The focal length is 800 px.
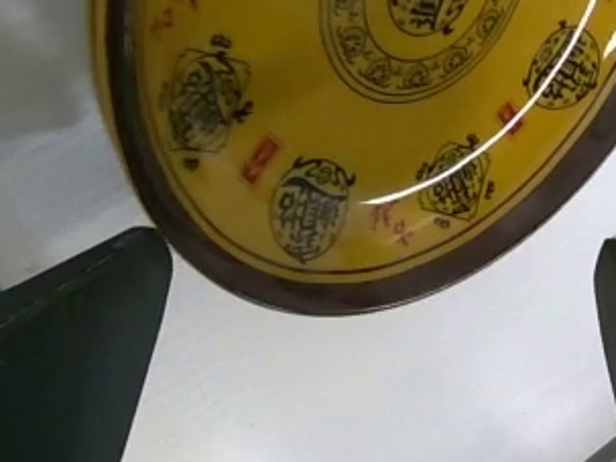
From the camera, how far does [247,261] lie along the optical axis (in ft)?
0.540

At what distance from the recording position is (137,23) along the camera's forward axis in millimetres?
126

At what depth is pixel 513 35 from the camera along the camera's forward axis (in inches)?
7.15

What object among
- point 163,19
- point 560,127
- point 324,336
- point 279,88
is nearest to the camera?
point 163,19

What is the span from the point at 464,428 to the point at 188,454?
5.00 inches

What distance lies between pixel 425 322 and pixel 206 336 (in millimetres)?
82

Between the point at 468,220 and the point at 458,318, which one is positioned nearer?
the point at 468,220

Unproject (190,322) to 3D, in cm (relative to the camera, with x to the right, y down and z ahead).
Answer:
(-3.0, 2.3, 21.6)

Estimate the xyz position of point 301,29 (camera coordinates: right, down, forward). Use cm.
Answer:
(-0.1, -3.9, 15.2)

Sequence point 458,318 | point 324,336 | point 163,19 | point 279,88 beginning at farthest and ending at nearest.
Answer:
point 458,318 → point 324,336 → point 279,88 → point 163,19

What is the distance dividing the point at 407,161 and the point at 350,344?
0.088 metres

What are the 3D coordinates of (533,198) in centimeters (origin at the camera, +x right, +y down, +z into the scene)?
(6.0, -0.9, 20.7)

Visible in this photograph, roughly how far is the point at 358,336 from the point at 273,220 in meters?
0.096

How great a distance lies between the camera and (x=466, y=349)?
0.293 m

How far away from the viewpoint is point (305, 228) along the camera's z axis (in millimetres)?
176

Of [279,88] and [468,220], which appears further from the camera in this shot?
[468,220]

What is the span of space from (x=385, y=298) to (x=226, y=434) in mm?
88

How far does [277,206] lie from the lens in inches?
6.69

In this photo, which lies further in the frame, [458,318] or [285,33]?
[458,318]

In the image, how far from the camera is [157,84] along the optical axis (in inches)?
5.35

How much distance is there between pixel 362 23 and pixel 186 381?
0.117 meters

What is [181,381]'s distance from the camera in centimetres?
22.9

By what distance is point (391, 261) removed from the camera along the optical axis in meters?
0.192
